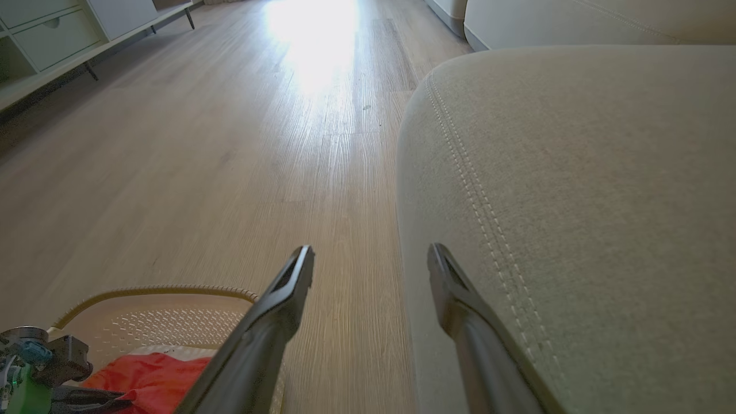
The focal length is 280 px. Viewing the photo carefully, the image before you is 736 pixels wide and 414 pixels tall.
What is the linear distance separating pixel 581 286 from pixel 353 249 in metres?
0.472

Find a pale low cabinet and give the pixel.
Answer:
[52,34]

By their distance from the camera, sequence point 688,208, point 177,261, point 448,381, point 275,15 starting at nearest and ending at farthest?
point 688,208 < point 448,381 < point 177,261 < point 275,15

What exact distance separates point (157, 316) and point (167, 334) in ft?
0.154

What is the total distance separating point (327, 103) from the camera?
104.2cm

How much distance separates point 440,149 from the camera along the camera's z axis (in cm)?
26.4

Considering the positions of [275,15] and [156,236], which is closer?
[156,236]

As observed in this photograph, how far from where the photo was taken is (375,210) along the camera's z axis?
66.0cm

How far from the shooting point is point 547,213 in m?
0.163

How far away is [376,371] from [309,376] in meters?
0.101

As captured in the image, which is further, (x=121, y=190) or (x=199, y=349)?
(x=121, y=190)

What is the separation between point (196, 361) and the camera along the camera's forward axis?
40.7cm

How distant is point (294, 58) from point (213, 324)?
1375mm

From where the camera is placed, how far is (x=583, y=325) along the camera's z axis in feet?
0.404

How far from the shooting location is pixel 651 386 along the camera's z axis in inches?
4.00

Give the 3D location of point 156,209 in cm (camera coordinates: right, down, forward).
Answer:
(-52.6, 0.5, 69.9)

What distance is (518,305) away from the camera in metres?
0.146

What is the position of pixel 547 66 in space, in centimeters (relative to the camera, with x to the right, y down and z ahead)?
(17.9, -14.0, 27.8)
